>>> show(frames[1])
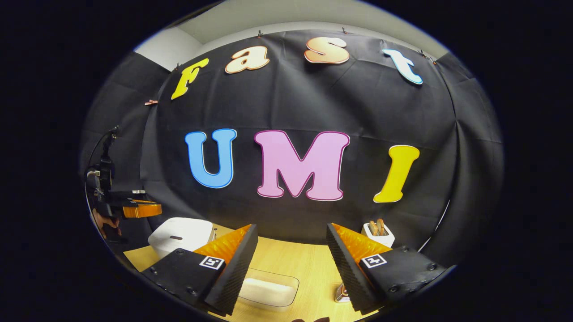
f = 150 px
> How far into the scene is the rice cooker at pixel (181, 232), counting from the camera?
38.9 centimeters
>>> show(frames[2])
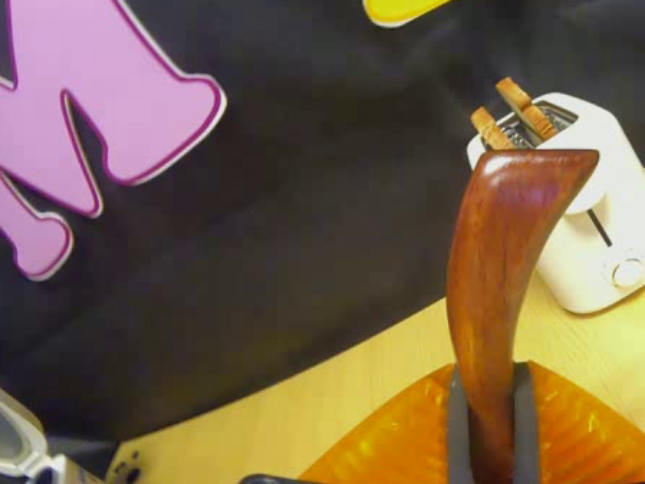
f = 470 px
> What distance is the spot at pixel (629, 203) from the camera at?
27.8 centimeters
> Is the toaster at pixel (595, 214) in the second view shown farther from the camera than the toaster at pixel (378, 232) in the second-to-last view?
no
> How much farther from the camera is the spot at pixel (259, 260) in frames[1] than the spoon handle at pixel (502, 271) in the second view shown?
40.4 centimeters
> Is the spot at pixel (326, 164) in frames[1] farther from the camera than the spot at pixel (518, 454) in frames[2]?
yes
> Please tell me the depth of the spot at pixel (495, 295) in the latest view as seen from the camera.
10.3 centimeters
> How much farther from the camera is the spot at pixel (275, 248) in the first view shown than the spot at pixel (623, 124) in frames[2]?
21.6 centimeters
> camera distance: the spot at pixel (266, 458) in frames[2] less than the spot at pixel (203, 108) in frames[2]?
no
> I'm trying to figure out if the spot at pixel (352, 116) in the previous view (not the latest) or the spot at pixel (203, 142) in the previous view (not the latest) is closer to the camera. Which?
the spot at pixel (352, 116) in the previous view (not the latest)
